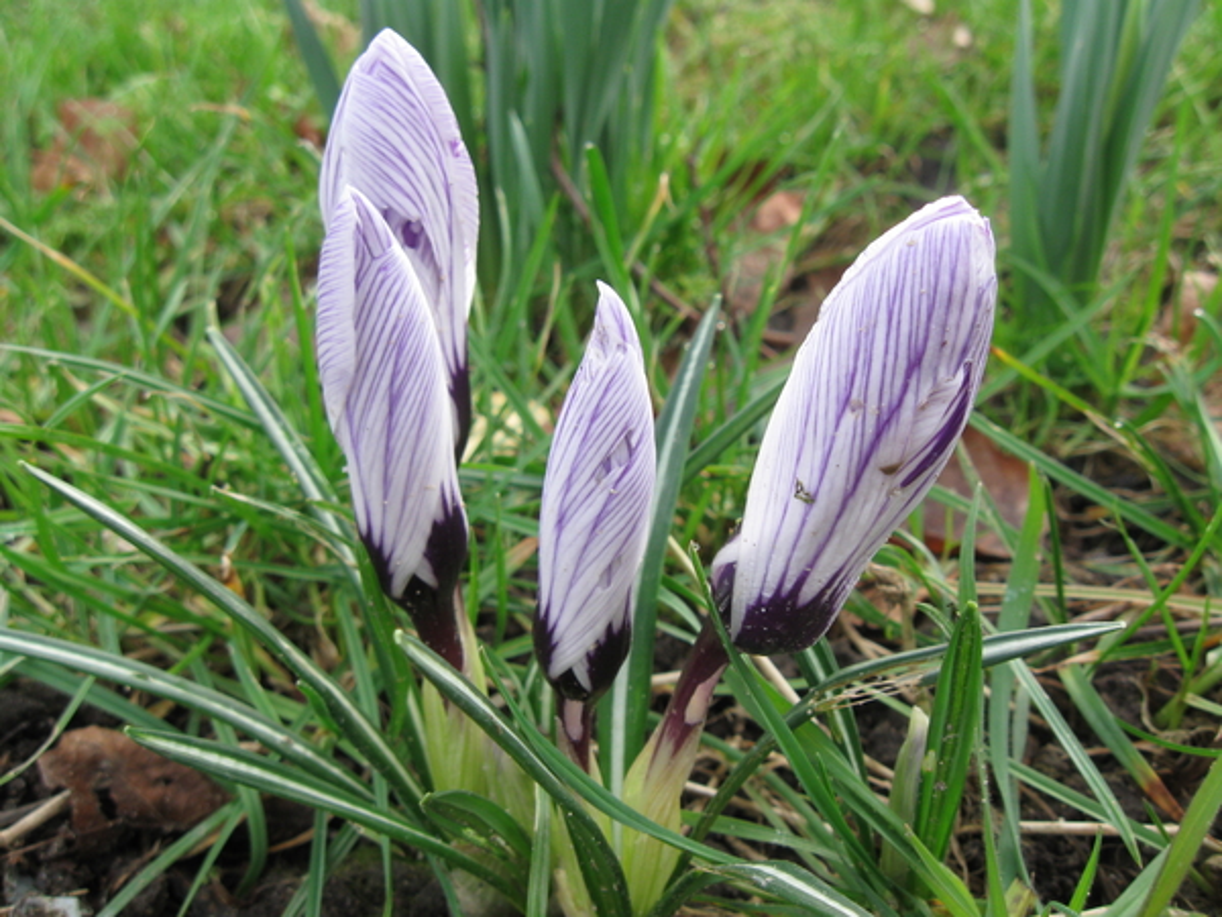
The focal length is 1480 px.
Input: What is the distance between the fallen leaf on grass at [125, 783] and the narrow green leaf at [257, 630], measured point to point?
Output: 3.7 cm.
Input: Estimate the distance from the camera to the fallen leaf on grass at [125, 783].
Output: 17.6 cm.
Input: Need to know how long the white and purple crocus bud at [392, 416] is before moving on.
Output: 4.2 cm.
